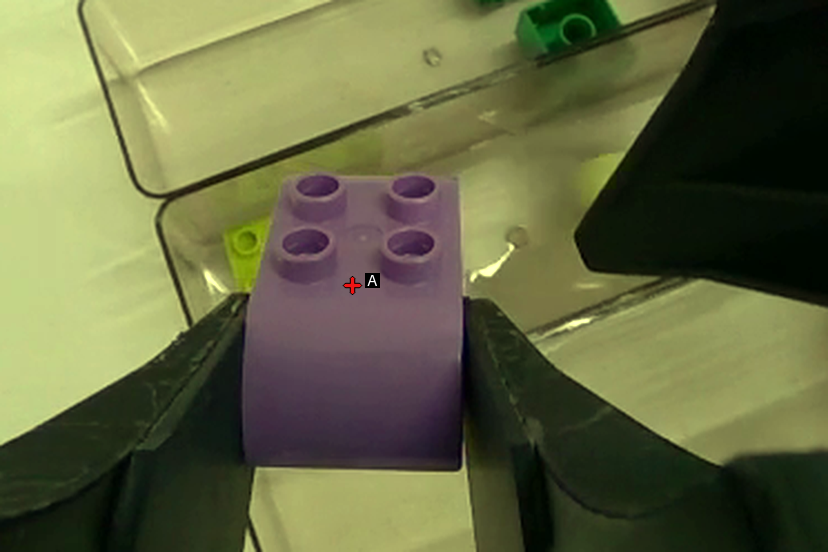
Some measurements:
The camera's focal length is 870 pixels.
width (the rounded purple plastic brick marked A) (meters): 0.031
